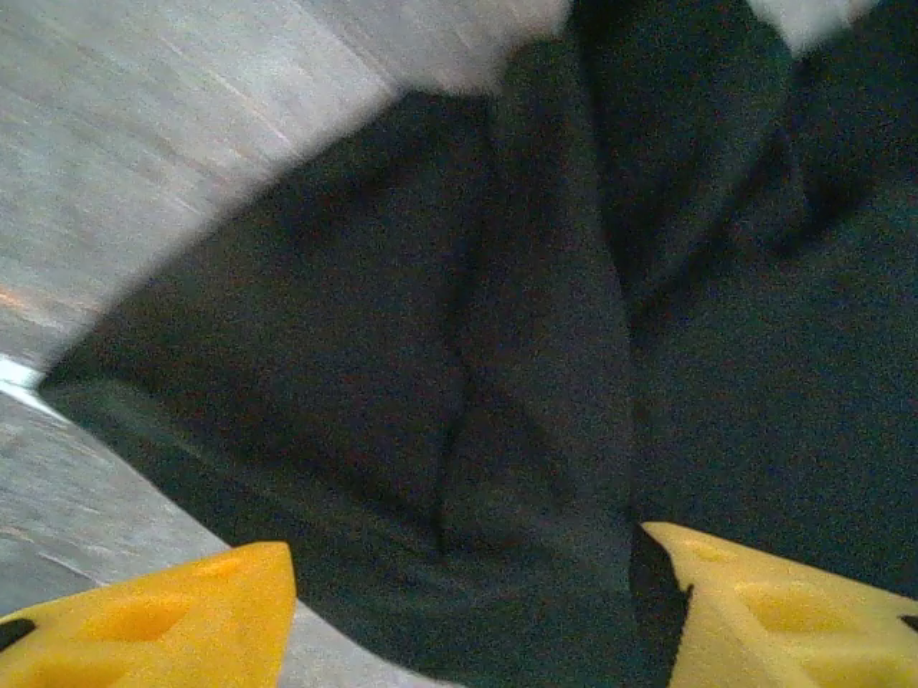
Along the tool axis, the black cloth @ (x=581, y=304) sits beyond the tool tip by 4.0 inches.
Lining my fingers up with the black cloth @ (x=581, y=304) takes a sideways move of 1.5 inches to the right.
